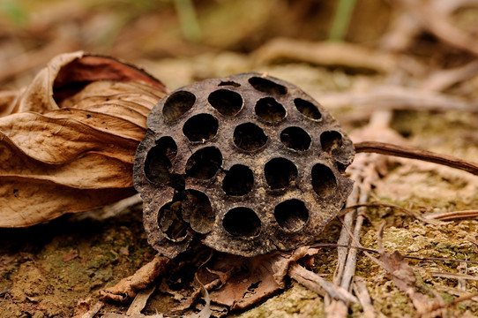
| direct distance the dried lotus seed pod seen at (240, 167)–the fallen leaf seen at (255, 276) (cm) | 4.5 |
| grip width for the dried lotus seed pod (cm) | 9.1 |
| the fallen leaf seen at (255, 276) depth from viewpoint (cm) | 24.7 |
